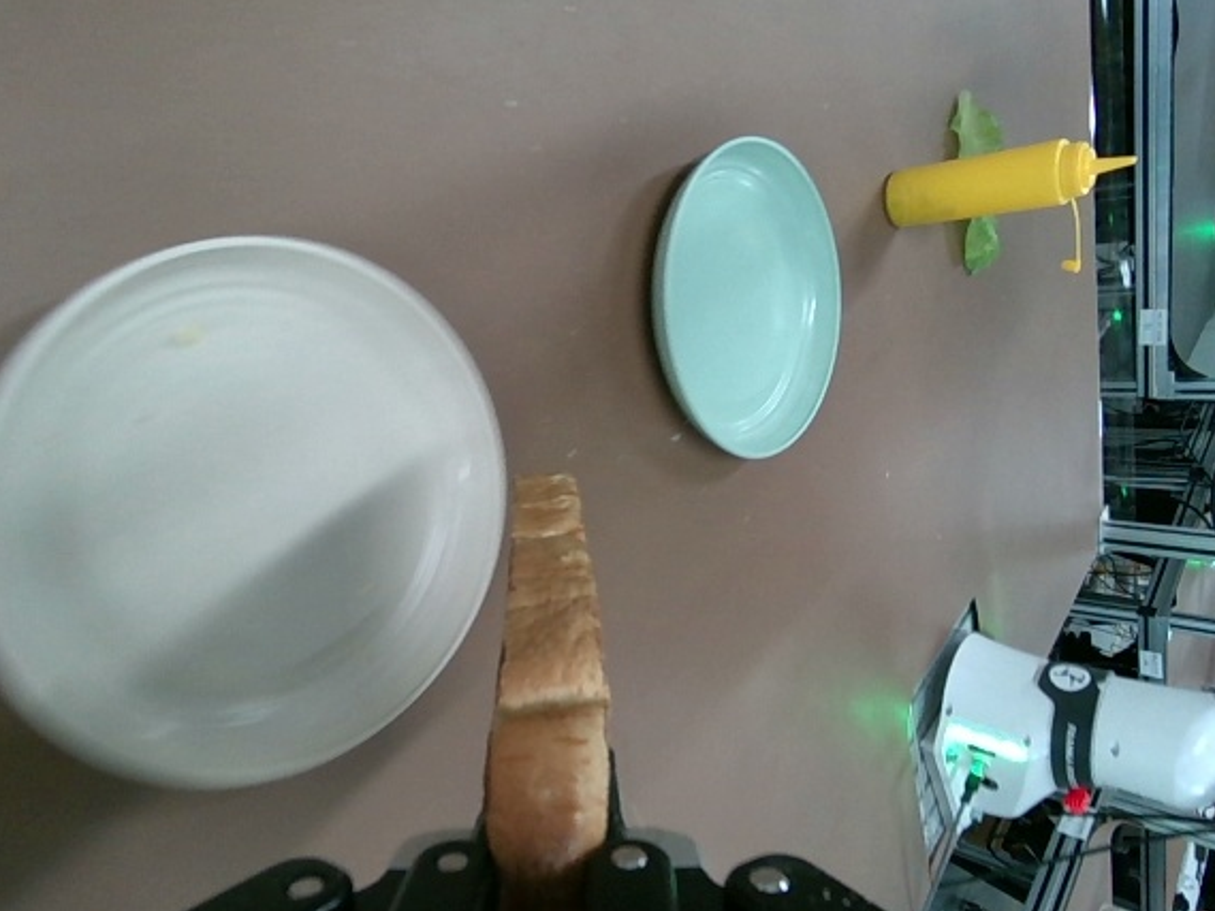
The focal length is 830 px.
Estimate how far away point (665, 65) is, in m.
0.489
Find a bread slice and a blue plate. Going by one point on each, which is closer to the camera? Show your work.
Bread slice: at (547, 777), depth: about 12.4 cm
Blue plate: at (746, 272), depth: about 55.7 cm
Comparison: 12.4 < 55.7
Closer to the camera: bread slice
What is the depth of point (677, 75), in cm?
49.8
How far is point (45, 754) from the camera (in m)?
0.278
